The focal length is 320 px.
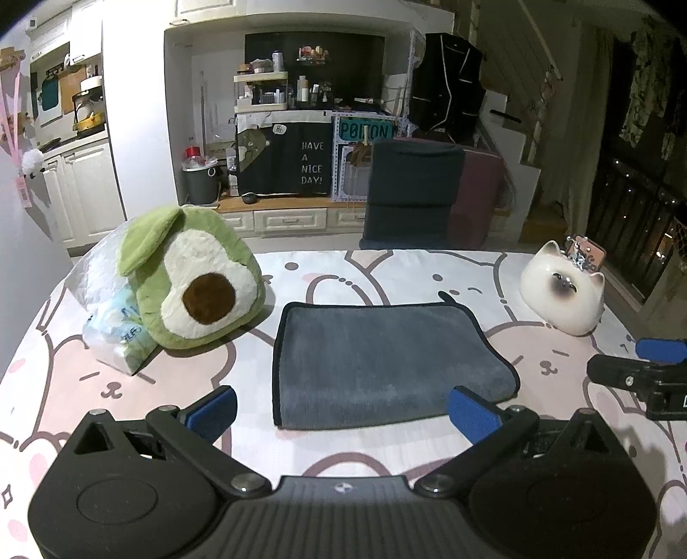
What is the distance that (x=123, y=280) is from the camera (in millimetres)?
343

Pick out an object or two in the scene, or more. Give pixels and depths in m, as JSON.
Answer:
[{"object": "dark chair", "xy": [412, 194], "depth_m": 1.166}, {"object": "white ceramic cat", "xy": [563, 293], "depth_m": 0.449}, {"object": "plastic pack", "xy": [116, 331], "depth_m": 0.325}, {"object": "grey towel", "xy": [382, 361], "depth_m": 0.396}, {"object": "green avocado plush", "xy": [193, 275], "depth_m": 0.363}]

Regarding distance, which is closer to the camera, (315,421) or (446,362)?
(315,421)

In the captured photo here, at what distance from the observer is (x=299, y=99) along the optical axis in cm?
163.9

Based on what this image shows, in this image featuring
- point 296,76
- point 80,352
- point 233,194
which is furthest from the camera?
point 233,194

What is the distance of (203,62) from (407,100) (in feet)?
4.715

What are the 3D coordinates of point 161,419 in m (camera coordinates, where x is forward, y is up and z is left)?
(0.084, -0.032, 0.056)

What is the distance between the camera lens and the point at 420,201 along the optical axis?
1.196 meters

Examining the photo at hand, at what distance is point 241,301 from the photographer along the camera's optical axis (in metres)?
0.403

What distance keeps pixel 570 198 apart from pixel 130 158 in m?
3.531

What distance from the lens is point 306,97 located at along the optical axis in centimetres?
162.1

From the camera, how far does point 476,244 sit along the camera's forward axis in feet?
7.071

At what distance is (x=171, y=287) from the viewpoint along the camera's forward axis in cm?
35.1

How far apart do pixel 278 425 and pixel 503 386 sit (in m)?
0.268

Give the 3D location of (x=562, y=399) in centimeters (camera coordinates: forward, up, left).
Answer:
(36.8, -12.2, -31.4)

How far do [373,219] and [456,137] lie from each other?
110.7 cm

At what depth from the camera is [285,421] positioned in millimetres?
314
